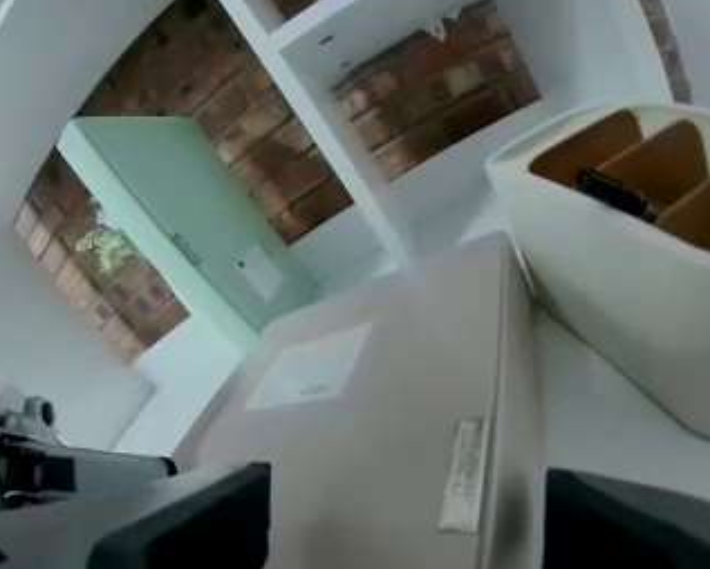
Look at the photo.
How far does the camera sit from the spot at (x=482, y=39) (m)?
0.445 m
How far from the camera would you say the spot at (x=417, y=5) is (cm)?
29.1 cm
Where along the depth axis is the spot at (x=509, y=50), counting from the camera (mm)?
446 mm
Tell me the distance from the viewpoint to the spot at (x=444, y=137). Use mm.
520 mm
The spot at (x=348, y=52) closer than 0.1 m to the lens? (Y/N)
N
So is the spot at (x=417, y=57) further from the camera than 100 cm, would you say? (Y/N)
N
